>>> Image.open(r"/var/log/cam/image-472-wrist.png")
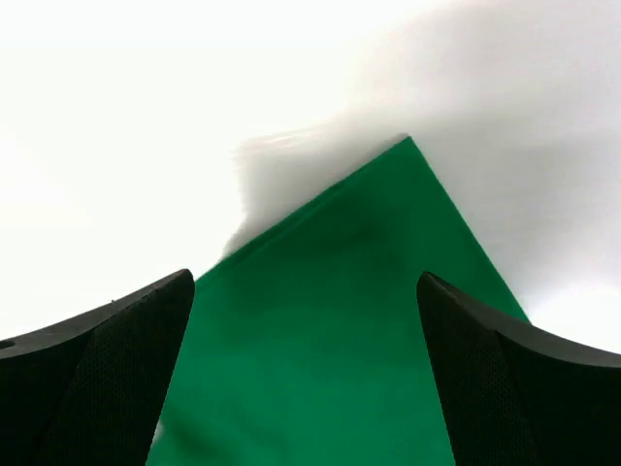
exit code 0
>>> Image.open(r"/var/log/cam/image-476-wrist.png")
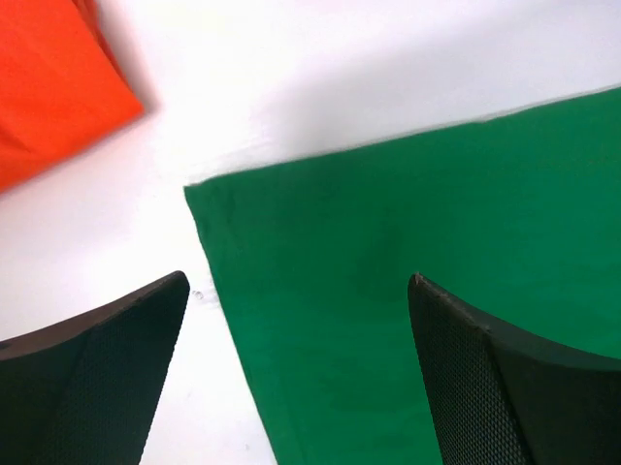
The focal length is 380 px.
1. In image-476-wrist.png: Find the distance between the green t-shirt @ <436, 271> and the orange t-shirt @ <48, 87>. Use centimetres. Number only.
24.4
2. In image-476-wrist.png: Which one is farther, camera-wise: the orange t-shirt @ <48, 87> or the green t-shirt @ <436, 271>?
green t-shirt
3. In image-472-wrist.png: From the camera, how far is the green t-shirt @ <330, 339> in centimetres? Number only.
17.9
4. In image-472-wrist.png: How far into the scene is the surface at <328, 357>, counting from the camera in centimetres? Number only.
18.1
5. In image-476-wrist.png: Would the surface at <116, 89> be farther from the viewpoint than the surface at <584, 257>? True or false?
False
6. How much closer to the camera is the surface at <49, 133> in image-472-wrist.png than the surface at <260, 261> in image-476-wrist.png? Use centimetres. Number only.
6.9
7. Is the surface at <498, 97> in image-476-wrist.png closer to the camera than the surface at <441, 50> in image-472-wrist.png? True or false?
False
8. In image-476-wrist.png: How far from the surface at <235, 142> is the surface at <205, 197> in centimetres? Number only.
3.8
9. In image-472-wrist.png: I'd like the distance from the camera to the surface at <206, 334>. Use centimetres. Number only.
18.3
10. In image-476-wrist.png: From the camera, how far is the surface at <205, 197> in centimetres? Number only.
23.4
